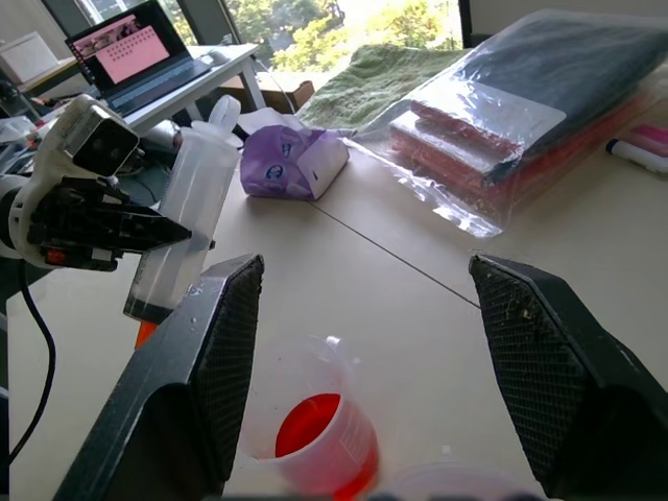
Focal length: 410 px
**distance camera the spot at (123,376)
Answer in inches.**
2.4 in

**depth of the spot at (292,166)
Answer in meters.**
0.496 m

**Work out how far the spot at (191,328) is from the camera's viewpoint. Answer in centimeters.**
6.7 cm

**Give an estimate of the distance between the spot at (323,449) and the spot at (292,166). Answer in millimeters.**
349 mm

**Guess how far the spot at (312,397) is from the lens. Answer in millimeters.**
278 mm

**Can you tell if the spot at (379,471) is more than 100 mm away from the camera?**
Yep

